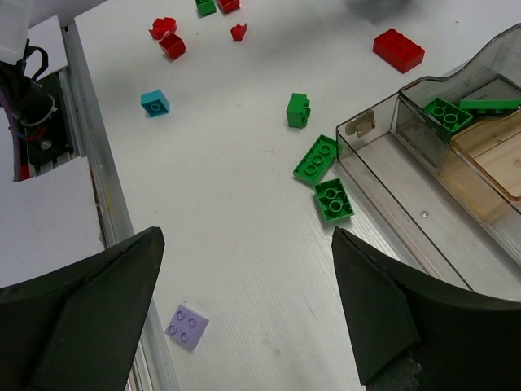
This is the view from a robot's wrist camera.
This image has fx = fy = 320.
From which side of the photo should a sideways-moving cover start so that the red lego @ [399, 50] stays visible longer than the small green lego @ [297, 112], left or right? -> left
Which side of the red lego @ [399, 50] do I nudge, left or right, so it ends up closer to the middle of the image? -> right
